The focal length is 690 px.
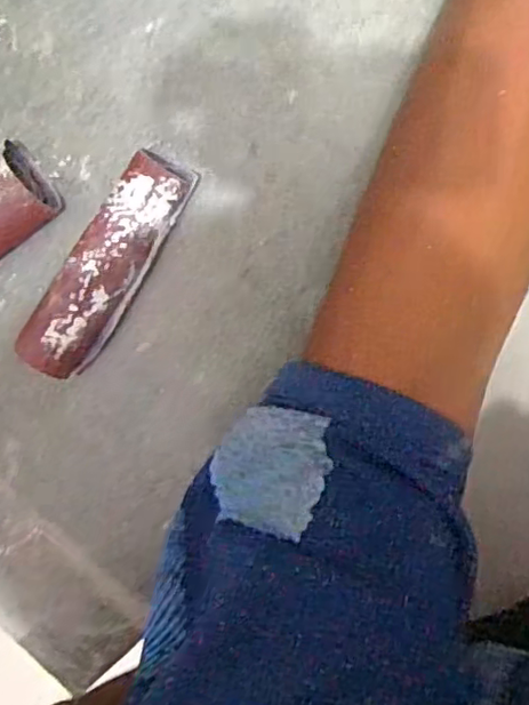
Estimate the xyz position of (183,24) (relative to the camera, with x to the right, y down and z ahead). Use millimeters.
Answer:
(-34, -137, 271)

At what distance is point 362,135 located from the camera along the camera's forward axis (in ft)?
0.921

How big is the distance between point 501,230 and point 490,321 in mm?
32

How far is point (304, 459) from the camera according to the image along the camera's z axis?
23.2 cm

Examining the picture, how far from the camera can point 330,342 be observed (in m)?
0.242

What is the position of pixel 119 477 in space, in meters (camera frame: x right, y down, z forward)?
(-0.064, 0.053, 0.325)

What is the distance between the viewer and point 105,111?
28.2 centimetres

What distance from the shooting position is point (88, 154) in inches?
11.32

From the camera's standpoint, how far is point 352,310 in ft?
0.792

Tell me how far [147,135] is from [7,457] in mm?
158

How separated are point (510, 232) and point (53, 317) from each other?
7.21 inches

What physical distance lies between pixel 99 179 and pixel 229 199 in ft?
0.183

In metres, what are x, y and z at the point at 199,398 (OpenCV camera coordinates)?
(-0.028, 0.018, 0.314)

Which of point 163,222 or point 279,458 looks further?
point 163,222

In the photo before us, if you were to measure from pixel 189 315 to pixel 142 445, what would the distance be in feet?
0.205

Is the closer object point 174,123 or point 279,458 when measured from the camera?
point 279,458

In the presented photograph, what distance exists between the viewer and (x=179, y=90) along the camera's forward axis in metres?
0.278

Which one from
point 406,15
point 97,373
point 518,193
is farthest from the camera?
point 97,373

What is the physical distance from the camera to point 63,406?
31.4cm

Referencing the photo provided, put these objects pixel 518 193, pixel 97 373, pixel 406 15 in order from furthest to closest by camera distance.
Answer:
1. pixel 97 373
2. pixel 406 15
3. pixel 518 193

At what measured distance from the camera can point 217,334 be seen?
30.6 centimetres

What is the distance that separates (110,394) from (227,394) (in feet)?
0.169

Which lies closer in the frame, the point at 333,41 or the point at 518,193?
the point at 518,193
